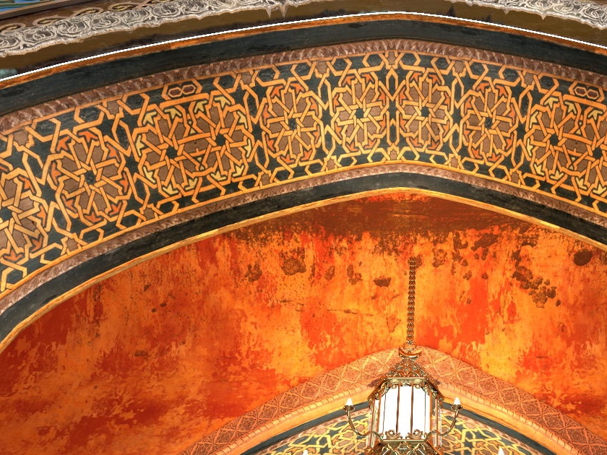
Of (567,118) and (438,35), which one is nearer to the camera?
(567,118)

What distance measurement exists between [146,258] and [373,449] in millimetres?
1721

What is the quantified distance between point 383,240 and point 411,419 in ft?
6.46

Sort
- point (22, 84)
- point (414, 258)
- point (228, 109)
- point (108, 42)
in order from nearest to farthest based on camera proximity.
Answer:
point (22, 84), point (108, 42), point (228, 109), point (414, 258)

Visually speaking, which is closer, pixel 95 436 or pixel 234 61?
pixel 234 61

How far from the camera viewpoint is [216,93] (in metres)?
3.35

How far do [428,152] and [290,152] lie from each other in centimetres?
82

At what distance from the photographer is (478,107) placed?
3.37 meters

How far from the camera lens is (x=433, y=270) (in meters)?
5.35

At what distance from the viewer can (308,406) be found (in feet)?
16.8

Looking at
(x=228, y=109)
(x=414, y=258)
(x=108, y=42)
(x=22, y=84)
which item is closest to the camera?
(x=22, y=84)

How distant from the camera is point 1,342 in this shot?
10.8 feet

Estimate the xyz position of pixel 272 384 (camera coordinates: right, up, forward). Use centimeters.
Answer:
(-24, -135, 543)

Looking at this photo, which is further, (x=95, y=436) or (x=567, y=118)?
(x=95, y=436)

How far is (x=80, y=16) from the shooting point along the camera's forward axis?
317cm

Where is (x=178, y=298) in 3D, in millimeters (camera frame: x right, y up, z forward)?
(-1061, -636, 5808)

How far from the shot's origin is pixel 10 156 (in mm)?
3056

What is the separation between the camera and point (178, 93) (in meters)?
3.28

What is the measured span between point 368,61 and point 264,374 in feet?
10.1

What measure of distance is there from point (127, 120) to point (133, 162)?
221 mm

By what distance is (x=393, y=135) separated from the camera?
371 cm

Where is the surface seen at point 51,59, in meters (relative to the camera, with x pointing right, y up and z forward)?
(-1.07, 0.72, 3.05)

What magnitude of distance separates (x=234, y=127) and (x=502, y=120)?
1.46m
